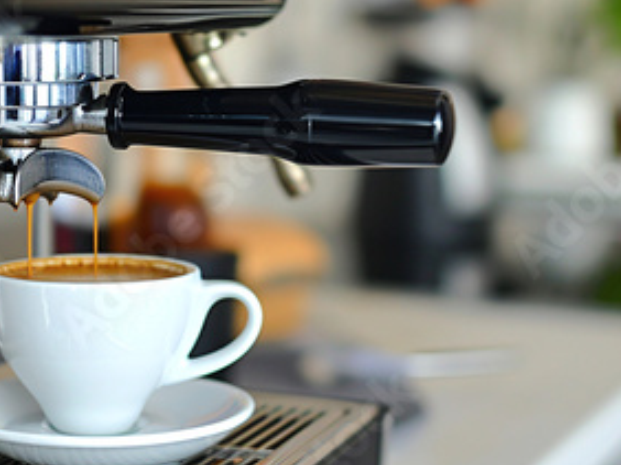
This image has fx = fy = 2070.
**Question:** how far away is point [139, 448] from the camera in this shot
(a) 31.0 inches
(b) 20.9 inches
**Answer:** a

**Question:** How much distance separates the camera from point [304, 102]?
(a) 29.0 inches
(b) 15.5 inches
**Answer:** a

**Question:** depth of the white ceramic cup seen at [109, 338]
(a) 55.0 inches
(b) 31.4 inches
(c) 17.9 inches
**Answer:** b

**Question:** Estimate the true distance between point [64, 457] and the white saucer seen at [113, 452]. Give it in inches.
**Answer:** 0.7 inches

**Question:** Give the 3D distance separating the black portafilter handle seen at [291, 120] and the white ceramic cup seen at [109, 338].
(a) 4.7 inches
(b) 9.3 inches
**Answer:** a

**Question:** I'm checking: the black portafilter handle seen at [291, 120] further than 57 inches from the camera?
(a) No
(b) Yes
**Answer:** a

